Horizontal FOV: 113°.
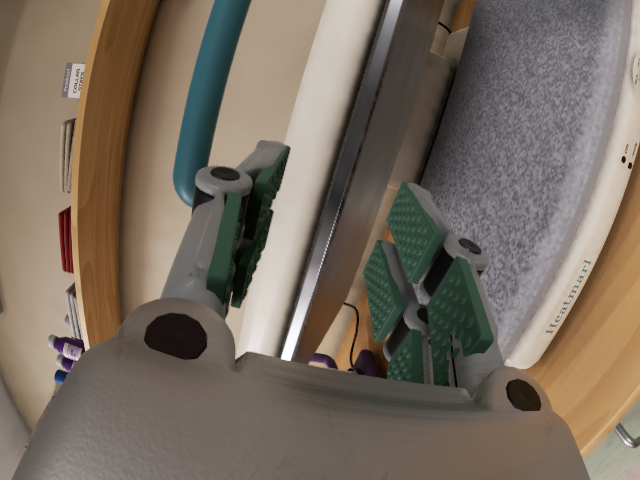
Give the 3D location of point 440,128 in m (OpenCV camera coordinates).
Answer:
(0.166, -0.153, 0.409)

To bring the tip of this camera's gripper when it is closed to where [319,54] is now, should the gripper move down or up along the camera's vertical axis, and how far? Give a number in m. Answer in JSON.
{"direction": "up", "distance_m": 0.101}

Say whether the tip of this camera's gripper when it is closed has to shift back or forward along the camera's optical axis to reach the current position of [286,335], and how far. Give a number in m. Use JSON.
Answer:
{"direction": "forward", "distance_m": 0.093}

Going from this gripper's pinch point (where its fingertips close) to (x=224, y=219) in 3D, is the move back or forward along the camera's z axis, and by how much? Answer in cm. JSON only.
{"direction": "back", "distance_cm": 6.2}

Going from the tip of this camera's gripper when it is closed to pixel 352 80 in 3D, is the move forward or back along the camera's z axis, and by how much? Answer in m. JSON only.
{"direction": "forward", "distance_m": 0.034}

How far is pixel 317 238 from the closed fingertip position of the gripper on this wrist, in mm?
66

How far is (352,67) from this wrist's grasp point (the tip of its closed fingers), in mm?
97

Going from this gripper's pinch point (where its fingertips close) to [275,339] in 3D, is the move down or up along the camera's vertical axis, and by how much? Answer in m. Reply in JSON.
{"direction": "down", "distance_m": 0.074}

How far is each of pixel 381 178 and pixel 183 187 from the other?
8.02 inches

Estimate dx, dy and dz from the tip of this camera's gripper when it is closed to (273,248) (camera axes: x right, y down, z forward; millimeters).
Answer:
(-33, 8, 71)

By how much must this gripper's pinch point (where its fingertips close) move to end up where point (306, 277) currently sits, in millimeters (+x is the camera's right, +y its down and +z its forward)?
(-12, 26, 75)

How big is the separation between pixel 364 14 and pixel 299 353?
23.3 centimetres

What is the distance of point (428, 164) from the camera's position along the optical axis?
1.402 ft

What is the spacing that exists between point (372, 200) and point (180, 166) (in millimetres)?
193

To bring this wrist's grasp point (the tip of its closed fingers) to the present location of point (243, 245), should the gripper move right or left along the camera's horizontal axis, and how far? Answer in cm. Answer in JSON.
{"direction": "left", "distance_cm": 3.1}

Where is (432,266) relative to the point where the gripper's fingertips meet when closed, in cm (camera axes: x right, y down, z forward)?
(3.2, 1.1, -3.0)

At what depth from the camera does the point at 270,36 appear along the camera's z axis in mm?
589

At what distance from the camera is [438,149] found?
0.406 m

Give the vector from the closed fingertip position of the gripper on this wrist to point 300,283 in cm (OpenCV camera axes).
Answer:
(-1.7, 3.2, 8.6)

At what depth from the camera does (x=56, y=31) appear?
495 millimetres
